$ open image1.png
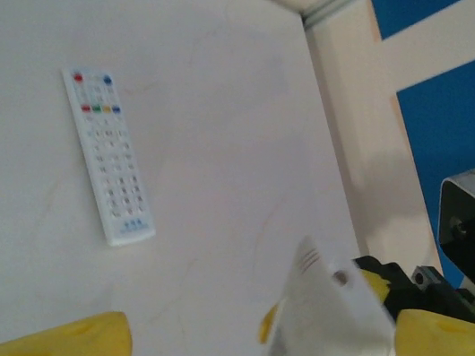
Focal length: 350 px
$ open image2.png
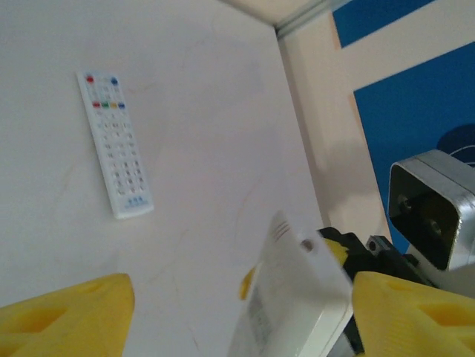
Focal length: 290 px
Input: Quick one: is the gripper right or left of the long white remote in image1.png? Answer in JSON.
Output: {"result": "right"}
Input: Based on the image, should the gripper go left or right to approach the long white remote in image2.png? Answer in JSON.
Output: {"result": "left"}
